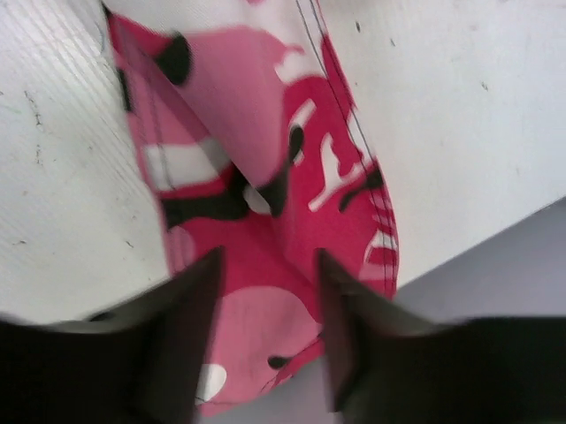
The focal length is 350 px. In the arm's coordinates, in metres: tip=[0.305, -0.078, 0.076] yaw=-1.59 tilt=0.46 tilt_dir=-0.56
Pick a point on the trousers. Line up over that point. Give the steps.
Trousers: pixel (266, 132)
Where the gripper would land: (248, 201)
Gap right in the image ~ 0.005 m
Gap up in the image ~ 0.045 m
Image right, in the arm's axes = (cos(yaw), sin(yaw)) = (cos(-1.59), sin(-1.59)) = (-0.019, -1.000)
Image up, in the arm's axes = (-sin(yaw), cos(yaw)) = (1.000, -0.019)
Move = gap right * image right + gap up * image up = 0.005 * (-0.019, -1.000) + 0.045 * (1.000, -0.019) = (0.045, -0.006) m
Goal = tip + move = (0.305, -0.078) + (0.045, -0.006) = (0.350, -0.084) m
Length of the move = sqrt(0.045**2 + (-0.006)**2) = 0.045 m
Lined up to begin with (within 0.02 m)? 0.045 >= 0.02, so no
